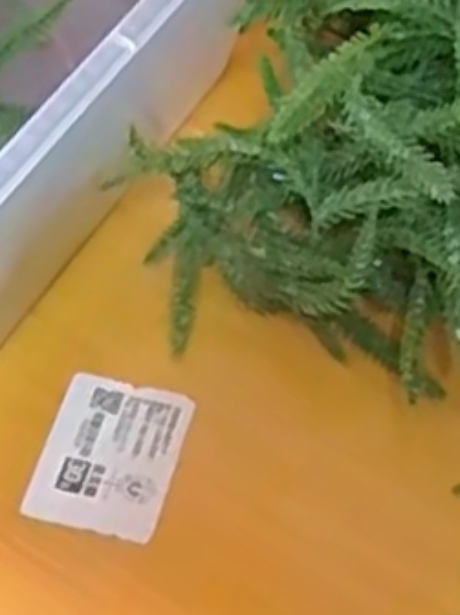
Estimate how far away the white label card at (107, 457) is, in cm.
40.7
